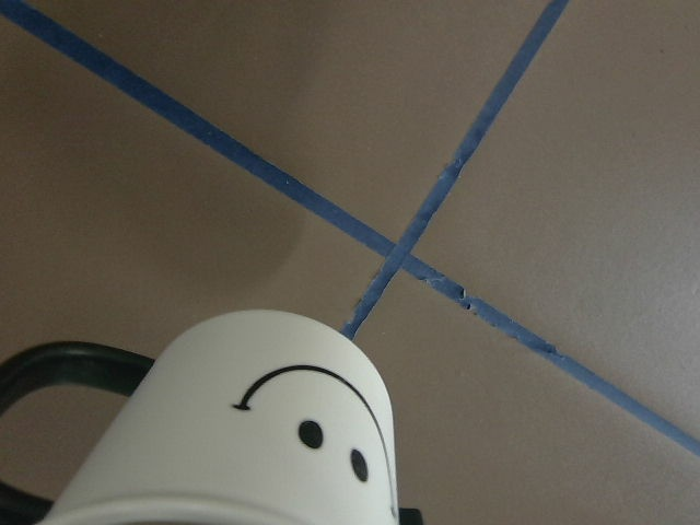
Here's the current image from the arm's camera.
- How far is the surface at (646, 136) from where the picture was taken?
- 12.0 inches
- Can you tell how far the surface at (512, 310) is from the camera?
- 12.3 inches
- Quick check: how far is the surface at (531, 337) from the surface at (569, 316)?
- 1.1 inches
- distance the surface at (268, 174) and the surface at (27, 306)
- 5.3 inches
- Taking depth into account, what's the distance between the surface at (627, 474) and the surface at (512, 310)?
- 6.9 inches
- which one is more distant the surface at (531, 337) or the surface at (627, 474)
- the surface at (627, 474)
